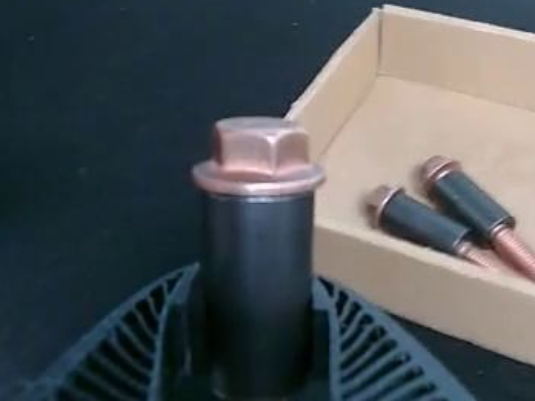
Give the depth of the box relative to the camera.
A. 1.679 meters
B. 0.778 meters
C. 0.167 meters
D. 0.360 meters
D
Tell me if the black cylindrical metal sleeve at [257, 271] would slide into a 0.03 meters opening without touching the sides.
A. No
B. Yes
B
What's the camera's distance to the black cylindrical metal sleeve at [257, 271]?
A. 0.119 meters
B. 0.429 meters
C. 0.062 meters
D. 0.226 meters
A
